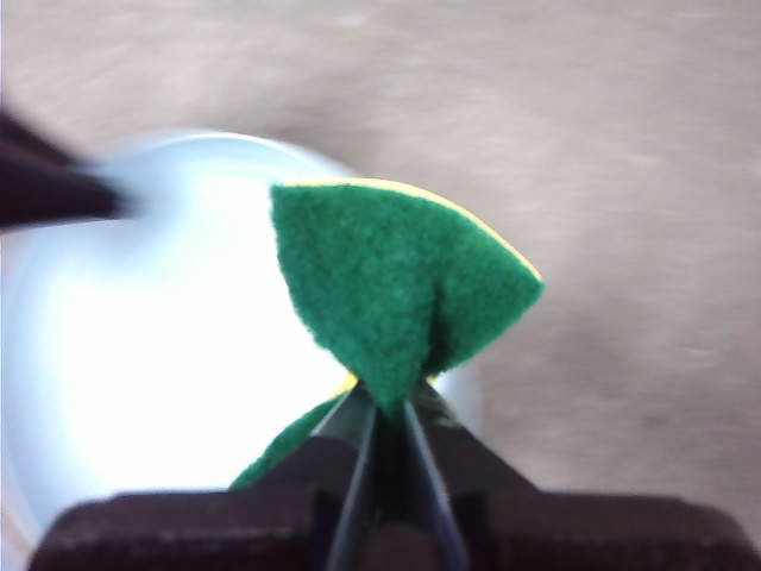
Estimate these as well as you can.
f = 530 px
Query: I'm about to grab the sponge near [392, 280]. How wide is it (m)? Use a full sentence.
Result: The sponge near [392, 280] is approximately 0.056 m in width.
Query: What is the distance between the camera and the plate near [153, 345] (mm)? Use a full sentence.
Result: Relative to the camera, the plate near [153, 345] sits at a depth of 272 mm.
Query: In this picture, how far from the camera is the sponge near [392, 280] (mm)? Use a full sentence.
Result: The sponge near [392, 280] sits 118 mm from the camera.
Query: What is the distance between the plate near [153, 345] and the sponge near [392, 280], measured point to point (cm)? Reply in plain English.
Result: Straight-line distance, the plate near [153, 345] to the sponge near [392, 280]: 19.8 cm.
